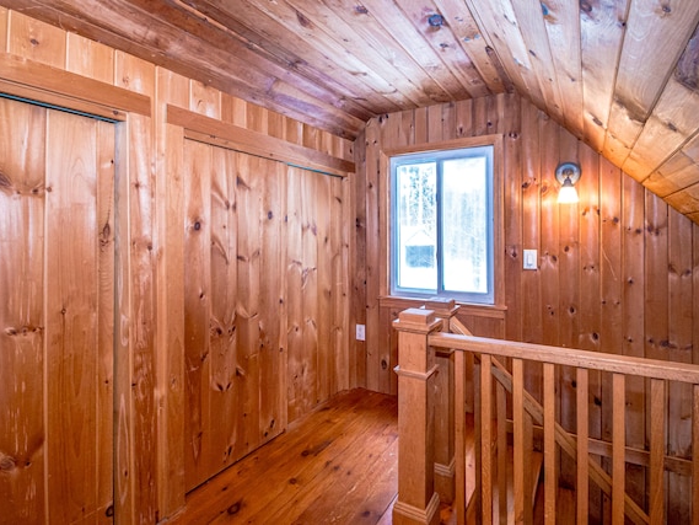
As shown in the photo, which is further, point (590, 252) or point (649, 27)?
point (590, 252)

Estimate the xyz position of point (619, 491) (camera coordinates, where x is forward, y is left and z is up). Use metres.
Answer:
(1.21, -0.91, -0.77)

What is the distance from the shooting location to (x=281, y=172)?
8.21ft

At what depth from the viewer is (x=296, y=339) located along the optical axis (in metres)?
2.69

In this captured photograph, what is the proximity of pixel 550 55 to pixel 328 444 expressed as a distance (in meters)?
2.36

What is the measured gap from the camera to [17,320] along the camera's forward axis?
1431mm

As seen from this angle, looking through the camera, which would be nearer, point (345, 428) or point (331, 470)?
point (331, 470)

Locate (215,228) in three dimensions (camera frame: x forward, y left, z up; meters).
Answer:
(2.08, 0.73, 0.19)

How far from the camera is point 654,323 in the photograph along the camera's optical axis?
2.14 meters

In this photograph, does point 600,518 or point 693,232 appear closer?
point 693,232

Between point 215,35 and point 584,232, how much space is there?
2.34 metres

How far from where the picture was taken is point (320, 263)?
2898mm

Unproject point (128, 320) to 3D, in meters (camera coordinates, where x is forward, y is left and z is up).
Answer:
(1.70, 0.97, -0.25)

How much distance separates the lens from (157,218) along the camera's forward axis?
1787 mm

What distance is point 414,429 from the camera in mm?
1533

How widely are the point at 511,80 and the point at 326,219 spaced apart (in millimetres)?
1562

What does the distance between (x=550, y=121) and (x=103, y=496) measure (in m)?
3.13

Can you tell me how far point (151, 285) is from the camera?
177 cm

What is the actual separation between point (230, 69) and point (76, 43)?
65 centimetres

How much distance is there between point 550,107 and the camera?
6.95 feet

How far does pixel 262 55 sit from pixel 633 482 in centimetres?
332

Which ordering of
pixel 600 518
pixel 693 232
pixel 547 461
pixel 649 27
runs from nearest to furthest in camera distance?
pixel 649 27
pixel 547 461
pixel 693 232
pixel 600 518

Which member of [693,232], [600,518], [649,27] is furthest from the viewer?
[600,518]
